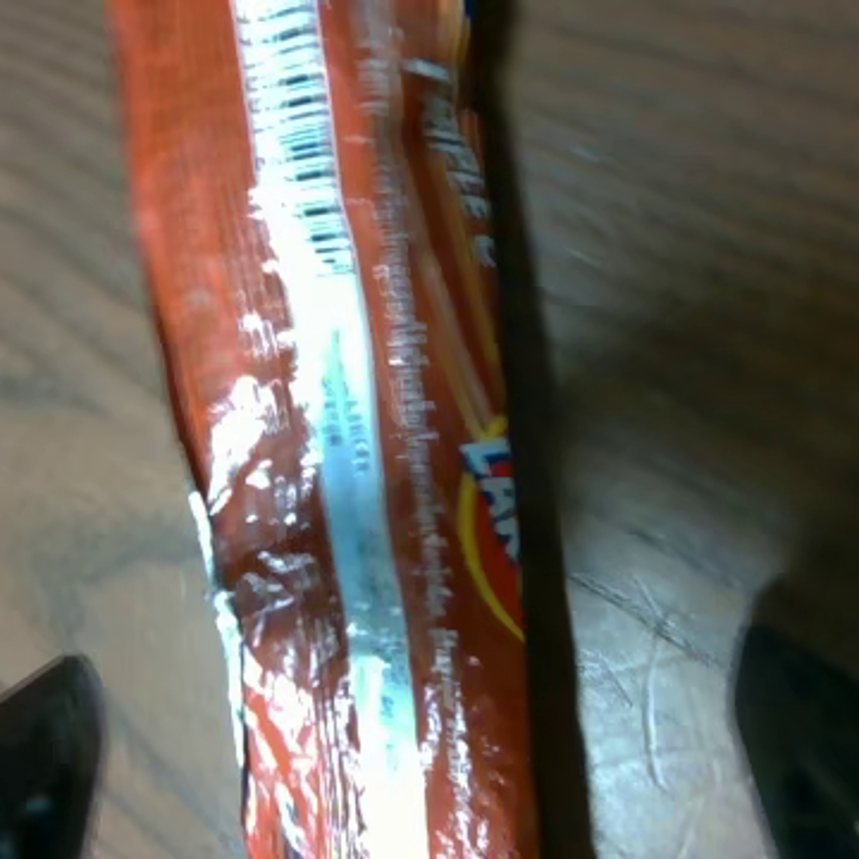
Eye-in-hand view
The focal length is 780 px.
The crinkled packet at pixel x=304, y=132: does the gripper go up or down in its camera picture to point straight at it? up
I want to know how far the crinkled packet at pixel x=304, y=132 is from the camera. In centimeters, please. 8.5
Relative to my fingertips, how far to the side is the crinkled packet at pixel x=304, y=132? In centimeters, please. 1.1 left
